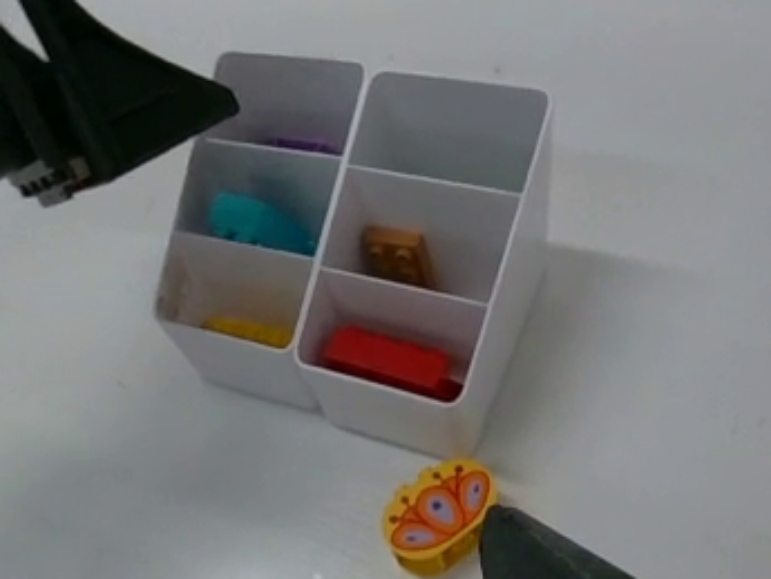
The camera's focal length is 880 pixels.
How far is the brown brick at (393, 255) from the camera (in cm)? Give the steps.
Actual span ≈ 3.9 cm
Opposite edges: (361, 251), (429, 260)
Span in pixels = √((429 - 361)² + (260 - 251)²) = 69 px
Distance = focal length × actual span / span in pixels = 880 × 3.9 / 69 = 49.7 cm
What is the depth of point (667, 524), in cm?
43.9
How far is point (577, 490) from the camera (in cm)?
45.9
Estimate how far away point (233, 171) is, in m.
0.51
